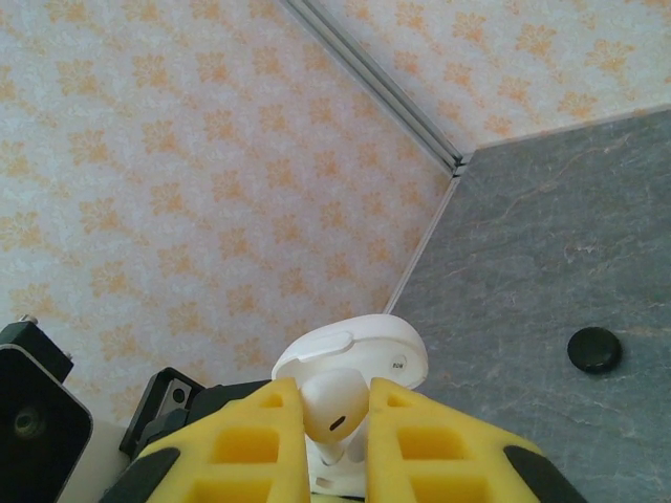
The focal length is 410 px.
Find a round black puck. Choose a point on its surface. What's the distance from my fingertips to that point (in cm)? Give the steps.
Where the fingertips would meet: at (341, 402), depth ≈ 9.3 cm
Round black puck: at (594, 349), depth ≈ 41.4 cm
Ahead = object depth − fingertip depth = 41.4 − 9.3 = 32.1 cm
Right of the fingertips ≈ 25.9 cm
Down from the fingertips ≈ 6.8 cm
Distance = √(ahead² + right² + down²) = √(32.1² + 25.9² + 6.8²) = 41.8 cm
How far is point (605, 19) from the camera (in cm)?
48.7
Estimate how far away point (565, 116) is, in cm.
63.8
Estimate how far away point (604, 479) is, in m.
0.364
